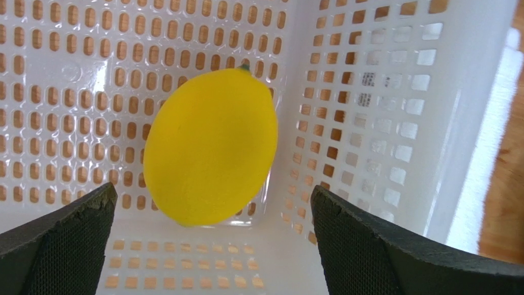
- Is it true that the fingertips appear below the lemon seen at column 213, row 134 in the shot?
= yes
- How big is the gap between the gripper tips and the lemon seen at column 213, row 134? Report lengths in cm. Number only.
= 3.1
